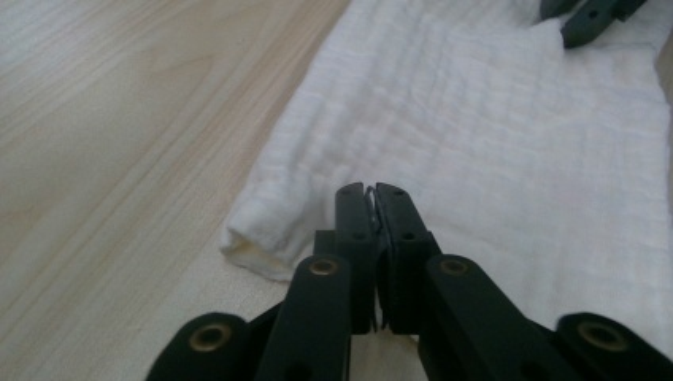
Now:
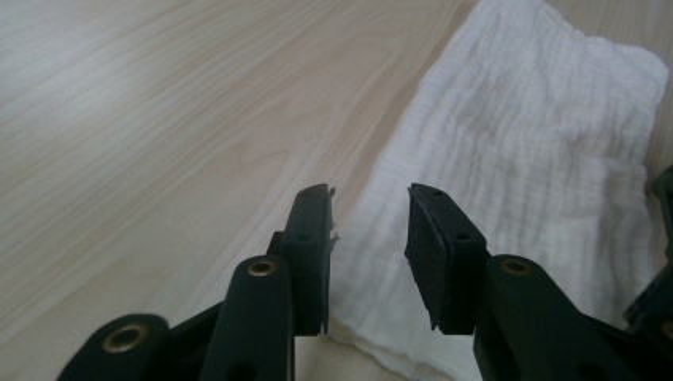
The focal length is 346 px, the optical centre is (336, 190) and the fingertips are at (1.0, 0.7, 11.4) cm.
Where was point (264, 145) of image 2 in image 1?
[183, 50]
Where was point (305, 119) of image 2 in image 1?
[237, 19]
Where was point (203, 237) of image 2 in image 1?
[111, 150]
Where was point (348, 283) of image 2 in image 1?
[284, 208]
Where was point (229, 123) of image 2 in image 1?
[138, 25]
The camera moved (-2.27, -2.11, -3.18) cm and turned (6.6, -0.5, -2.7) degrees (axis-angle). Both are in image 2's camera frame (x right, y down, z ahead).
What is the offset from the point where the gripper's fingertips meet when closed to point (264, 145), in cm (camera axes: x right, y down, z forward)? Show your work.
In image 1: (183, 50)
Lens distortion: small
Without the rotation = (183, 50) rotated by (-6.6, 0.5, 2.7) degrees = (198, 88)
Disparity in x = 198 − 264 = -66 px
Pixels from centre = 198 − 336 = -138 px
Depth = (focal length × move right − pixels from centre × move ahead) ÷ disparity = (346 × (-2.27) − (-138) × (-3.18)) ÷ (-66) = (-785.42 − 438.84) ÷ (-66) = -1224.26 ÷ (-66) = 18.5 cm
Right of the camera = (x − centre x) × depth ÷ focal length = (264 − 336) × 18.5 ÷ 346 = -3.8 cm
Down from the camera = (y − centre y) × depth ÷ focal length = (145 − 190) × 18.5 ÷ 346 = -2.4 cm
From the fingertips = (right, down, depth) − fingertips = (-3.8, -2.4, 18.5) − (1.0, 0.7, 11.4) = (-4.8, -3.1, 7.1) cm
Would the fingertips close on that exact spot? no
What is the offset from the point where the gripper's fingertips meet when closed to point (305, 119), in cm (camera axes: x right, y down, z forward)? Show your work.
In image 1: (237, 19)
Lens distortion: small
Without the rotation = (237, 19) rotated by (-6.6, 0.5, 2.7) degrees = (252, 62)
Disparity in y = 62 − 119 = -57 px
Pixels from centre = 62 − 190 = -128 px
Depth = (focal length × move down − pixels from centre × move ahead) ÷ disparity = (346 × (-2.11) − (-128) × (-3.18)) ÷ (-57) = (-730.06 − 407.04) ÷ (-57) = -1137.1 ÷ (-57) = 19.9 cm
Right of the camera = (x − centre x) × depth ÷ focal length = (305 − 336) × 19.9 ÷ 346 = -1.8 cm
Down from the camera = (y − centre y) × depth ÷ focal length = (119 − 190) × 19.9 ÷ 346 = -4.1 cm
From the fingertips = (right, down, depth) − fingertips = (-1.8, -4.1, 19.9) − (1.0, 0.7, 11.4) = (-2.8, -4.8, 8.5) cm
Would the fingertips close on that exact spot? no
